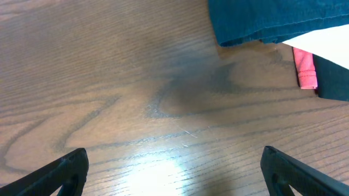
To line up with the pink strip near (x=306, y=68), the gripper must shift right.
In the gripper's frame, the pink strip near (x=306, y=68) sits relative to its pointing line, up or down, at 1.6 cm up.
The forward distance from the fingertips along the approach axis to the pink strip near (x=306, y=68) is 13.0 cm.
